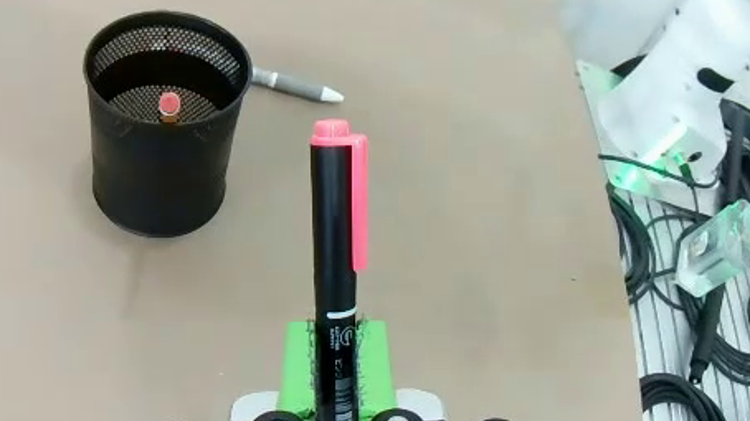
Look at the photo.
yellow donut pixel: No yellow donut visible
